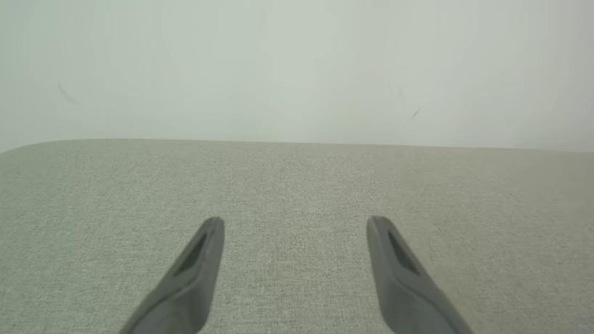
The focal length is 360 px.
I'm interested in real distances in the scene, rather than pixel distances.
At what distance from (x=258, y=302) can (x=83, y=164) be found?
0.934 ft

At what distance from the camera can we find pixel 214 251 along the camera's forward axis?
96 mm

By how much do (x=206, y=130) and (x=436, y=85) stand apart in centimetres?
41.2

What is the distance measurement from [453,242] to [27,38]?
664mm

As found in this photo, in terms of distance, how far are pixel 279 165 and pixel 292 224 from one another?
0.122 meters

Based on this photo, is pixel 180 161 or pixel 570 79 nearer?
pixel 180 161

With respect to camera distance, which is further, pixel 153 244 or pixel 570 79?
pixel 570 79

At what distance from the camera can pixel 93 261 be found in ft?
0.777

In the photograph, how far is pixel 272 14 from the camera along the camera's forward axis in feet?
1.892

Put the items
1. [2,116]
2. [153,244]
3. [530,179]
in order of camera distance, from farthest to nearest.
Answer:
[2,116] → [530,179] → [153,244]

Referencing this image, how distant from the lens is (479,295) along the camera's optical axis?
0.227 m

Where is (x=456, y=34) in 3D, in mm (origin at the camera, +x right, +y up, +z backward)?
(264, 216, -609)

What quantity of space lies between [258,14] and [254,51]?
0.172 feet

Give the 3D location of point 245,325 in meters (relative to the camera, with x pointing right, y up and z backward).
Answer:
(-0.030, -0.094, -0.196)

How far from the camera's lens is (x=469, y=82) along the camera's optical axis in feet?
2.100

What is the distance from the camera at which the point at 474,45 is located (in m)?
0.617

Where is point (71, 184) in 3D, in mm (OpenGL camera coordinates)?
(-220, -17, -336)

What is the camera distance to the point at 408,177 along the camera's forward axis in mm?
380

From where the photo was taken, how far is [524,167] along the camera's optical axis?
0.424 m

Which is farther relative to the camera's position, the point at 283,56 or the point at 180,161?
the point at 283,56

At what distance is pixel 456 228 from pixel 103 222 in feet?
0.964

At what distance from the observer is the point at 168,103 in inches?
24.08

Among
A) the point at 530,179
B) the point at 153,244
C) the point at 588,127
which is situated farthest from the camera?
the point at 588,127
